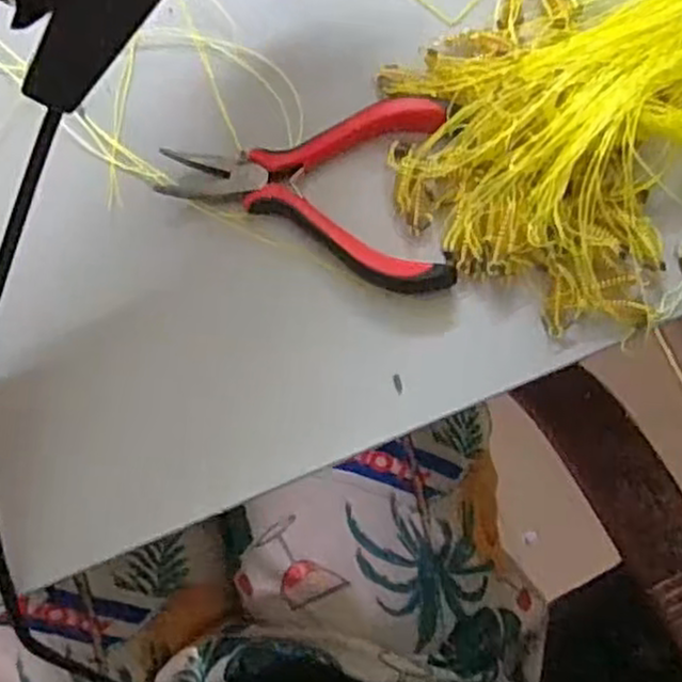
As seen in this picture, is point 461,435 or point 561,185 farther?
point 461,435

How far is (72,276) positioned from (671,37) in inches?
9.95

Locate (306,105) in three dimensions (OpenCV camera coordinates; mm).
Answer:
(-14, -97, 323)

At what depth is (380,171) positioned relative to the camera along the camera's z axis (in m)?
0.315

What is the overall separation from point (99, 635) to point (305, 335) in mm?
286

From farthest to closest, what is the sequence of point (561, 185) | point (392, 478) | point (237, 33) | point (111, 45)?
1. point (392, 478)
2. point (237, 33)
3. point (561, 185)
4. point (111, 45)

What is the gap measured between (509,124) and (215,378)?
0.492 ft

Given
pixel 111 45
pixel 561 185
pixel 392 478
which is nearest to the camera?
pixel 111 45

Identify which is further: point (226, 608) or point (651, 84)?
point (226, 608)

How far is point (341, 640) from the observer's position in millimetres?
474

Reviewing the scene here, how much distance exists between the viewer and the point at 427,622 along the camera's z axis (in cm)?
47.4

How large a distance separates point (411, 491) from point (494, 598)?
0.285 feet

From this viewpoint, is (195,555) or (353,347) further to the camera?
(195,555)

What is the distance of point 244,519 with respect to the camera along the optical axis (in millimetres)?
528

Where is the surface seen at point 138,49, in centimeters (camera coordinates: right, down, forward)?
(-8.4, -12.1, 32.5)

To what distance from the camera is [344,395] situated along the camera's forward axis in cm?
30.6

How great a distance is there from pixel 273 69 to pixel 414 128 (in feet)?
0.215

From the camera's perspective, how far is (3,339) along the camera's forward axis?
28.5cm

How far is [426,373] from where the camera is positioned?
30.4 centimetres

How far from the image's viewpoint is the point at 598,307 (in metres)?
0.305

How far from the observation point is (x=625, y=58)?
30.0 cm

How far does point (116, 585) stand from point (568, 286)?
342mm

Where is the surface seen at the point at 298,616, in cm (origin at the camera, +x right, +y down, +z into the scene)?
(-2.7, 17.4, 49.0)
